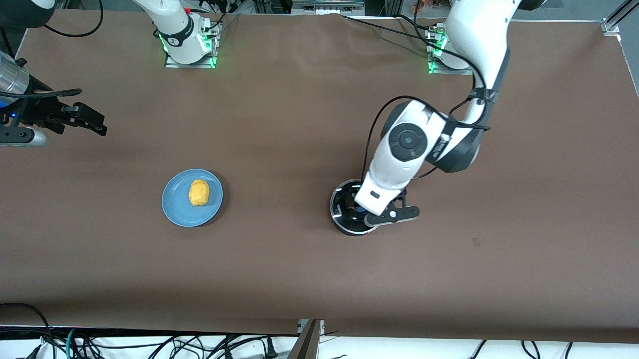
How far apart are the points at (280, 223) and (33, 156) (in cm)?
90.6
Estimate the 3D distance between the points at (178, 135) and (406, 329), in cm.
98.9
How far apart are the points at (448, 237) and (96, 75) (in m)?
1.410
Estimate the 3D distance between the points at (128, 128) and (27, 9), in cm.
79.2
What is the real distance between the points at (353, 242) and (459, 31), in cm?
66.4
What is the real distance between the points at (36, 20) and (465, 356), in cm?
120.7
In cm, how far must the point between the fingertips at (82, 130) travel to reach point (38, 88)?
15.7
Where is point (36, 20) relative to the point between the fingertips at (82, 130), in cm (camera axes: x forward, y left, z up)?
-23.0, -10.4, 12.0
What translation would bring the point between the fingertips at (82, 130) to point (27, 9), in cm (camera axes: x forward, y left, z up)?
-25.1, -11.0, 12.5
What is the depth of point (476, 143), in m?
0.602
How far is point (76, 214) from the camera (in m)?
1.074
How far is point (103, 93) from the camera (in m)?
1.220
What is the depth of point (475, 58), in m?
0.611
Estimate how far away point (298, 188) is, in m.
1.102
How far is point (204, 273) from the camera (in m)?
1.009
